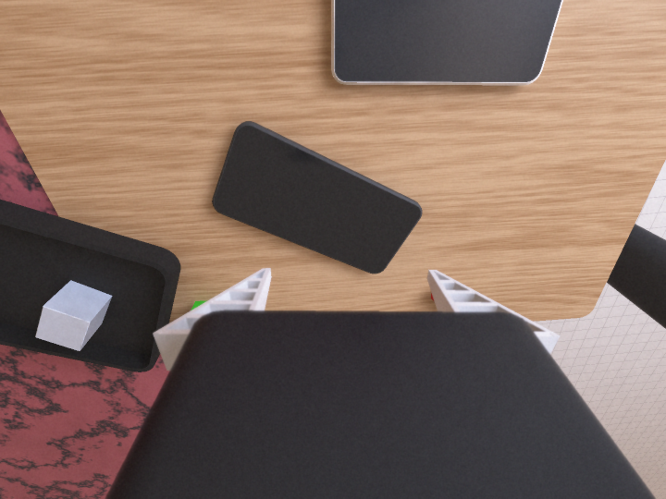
Q1. Tell me how far into the scene the phone @ [312, 200] sits, measured from the camera. In centimetres, please. Round it. Reply in plain English.
A1. I'd say 26 centimeters.

Q2. Tell me how far into the scene the block @ [73, 315] sits, measured from the camera. In centimetres, please. Round it. Reply in plain English.
A2. I'd say 27 centimeters.

Q3. Tell me how far into the scene the tray @ [64, 262] sits, measured from the camera. In centimetres, please. Round it. Reply in plain English.
A3. I'd say 28 centimeters.

